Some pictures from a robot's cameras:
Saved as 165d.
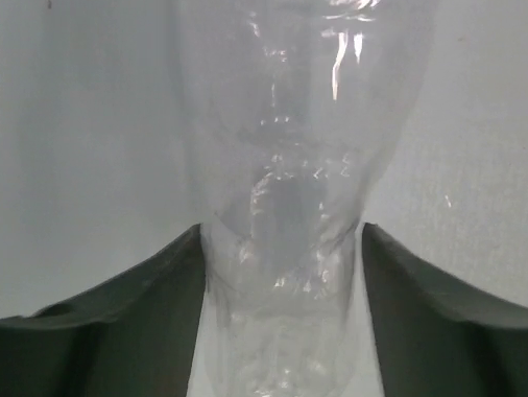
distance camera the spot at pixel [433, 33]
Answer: Around 0.166 m
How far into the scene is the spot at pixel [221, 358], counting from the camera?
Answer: Around 0.202 m
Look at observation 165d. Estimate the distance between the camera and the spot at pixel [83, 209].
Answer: Around 0.193 m
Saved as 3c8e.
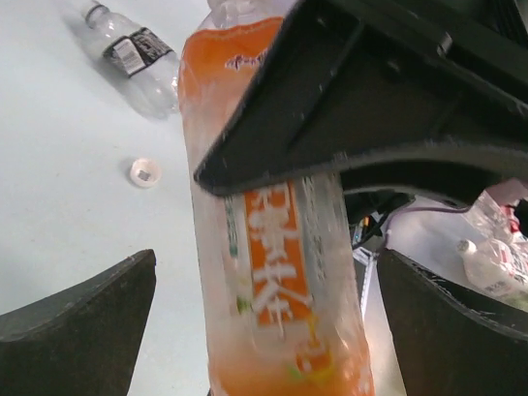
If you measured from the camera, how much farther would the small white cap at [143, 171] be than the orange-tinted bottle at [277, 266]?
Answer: Around 0.279 m
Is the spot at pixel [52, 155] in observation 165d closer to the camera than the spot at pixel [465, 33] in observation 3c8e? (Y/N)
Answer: N
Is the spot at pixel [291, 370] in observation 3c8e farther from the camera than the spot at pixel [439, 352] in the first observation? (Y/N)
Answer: Y
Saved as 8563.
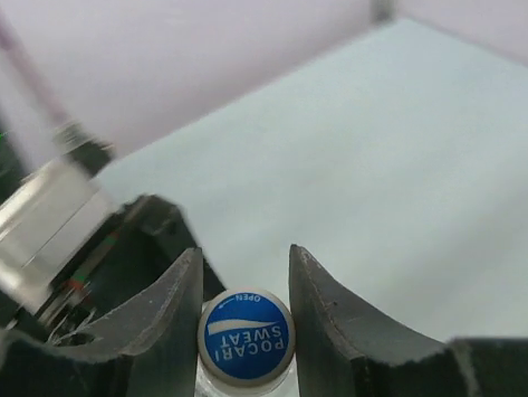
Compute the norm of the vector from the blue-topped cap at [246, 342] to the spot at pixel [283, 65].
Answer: Around 0.785 m
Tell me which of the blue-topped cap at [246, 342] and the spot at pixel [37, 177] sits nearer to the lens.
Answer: The blue-topped cap at [246, 342]
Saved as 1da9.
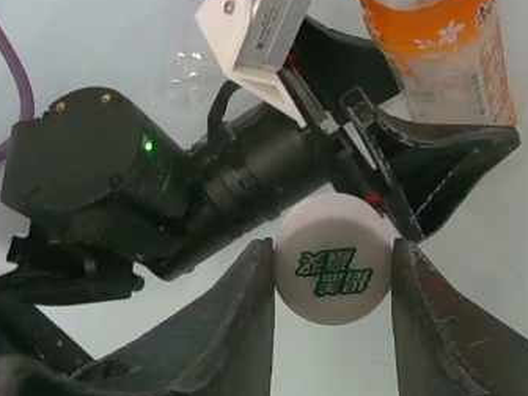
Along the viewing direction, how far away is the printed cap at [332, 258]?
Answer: Around 0.144 m
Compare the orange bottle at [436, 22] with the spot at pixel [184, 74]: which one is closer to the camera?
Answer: The orange bottle at [436, 22]
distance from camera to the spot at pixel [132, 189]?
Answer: Around 0.267 m
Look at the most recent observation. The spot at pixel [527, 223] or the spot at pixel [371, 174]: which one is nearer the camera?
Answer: The spot at pixel [371, 174]
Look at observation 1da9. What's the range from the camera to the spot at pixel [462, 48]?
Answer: Around 0.273 m
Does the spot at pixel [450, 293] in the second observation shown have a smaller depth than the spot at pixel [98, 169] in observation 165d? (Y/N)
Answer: Y
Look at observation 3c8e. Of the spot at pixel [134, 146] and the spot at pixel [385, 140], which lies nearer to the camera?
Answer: The spot at pixel [385, 140]
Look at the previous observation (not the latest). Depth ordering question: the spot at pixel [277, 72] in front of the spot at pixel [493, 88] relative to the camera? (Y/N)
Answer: N
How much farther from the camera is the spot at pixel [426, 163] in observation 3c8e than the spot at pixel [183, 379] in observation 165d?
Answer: 0.067 m
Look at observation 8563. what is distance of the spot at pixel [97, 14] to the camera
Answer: Around 0.621 m
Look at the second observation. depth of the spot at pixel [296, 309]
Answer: Around 0.132 m
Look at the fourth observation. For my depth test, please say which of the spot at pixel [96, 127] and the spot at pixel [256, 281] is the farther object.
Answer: The spot at pixel [96, 127]
